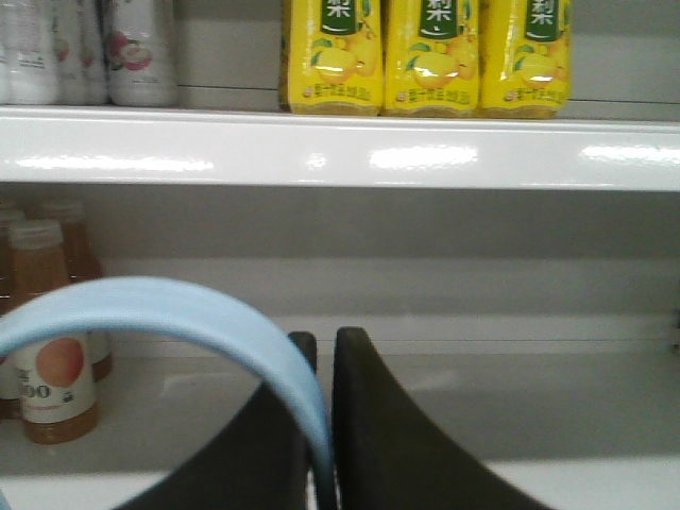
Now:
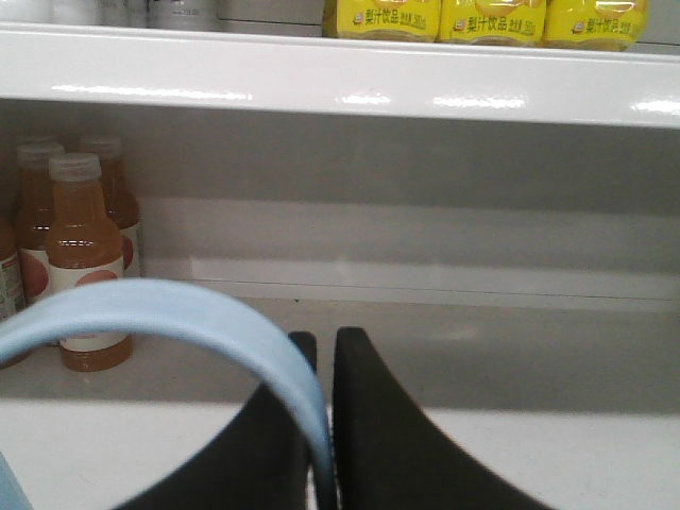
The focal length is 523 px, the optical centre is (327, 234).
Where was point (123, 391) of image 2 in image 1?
[90, 462]
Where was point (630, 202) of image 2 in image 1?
[578, 241]
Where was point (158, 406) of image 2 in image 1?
[127, 475]
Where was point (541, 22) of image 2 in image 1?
[475, 92]
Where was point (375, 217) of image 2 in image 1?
[339, 266]
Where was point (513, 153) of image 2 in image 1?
[466, 200]
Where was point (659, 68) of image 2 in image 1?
[578, 136]
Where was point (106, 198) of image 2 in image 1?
[69, 263]
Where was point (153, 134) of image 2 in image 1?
[116, 196]
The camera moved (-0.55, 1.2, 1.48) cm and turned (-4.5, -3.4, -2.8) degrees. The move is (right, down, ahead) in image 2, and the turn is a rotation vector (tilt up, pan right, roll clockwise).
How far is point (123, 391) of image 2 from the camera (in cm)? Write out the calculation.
Match in image 1: (90, 462)
Lens distortion: small
Without the rotation = (90, 462) rotated by (4.5, 3.4, 2.8) degrees = (123, 399)
Disparity in y = 399 - 391 = 8 px, too small to triangulate
Depth by eye: about 47.6 cm
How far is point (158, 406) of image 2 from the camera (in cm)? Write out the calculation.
Match in image 1: (127, 475)
Lens distortion: small
Without the rotation = (127, 475) rotated by (4.5, 3.4, 2.8) degrees = (158, 414)
Disparity in y = 414 - 406 = 8 px, too small to triangulate
Depth by eye: about 45.9 cm
